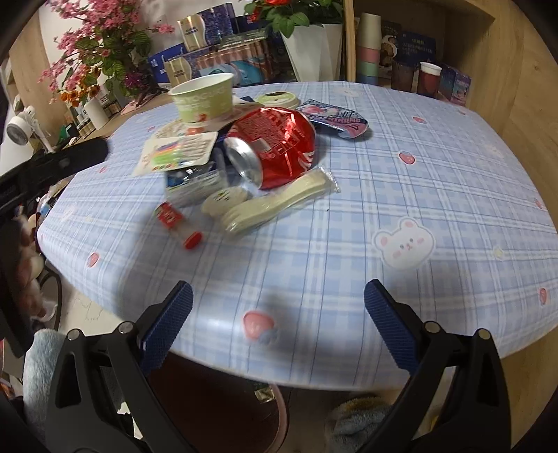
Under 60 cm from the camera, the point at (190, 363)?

Yep

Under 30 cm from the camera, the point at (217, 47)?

Nope

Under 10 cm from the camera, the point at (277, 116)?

Nope

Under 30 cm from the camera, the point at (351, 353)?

Yep

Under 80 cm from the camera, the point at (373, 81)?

Yep

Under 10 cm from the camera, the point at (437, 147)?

Nope

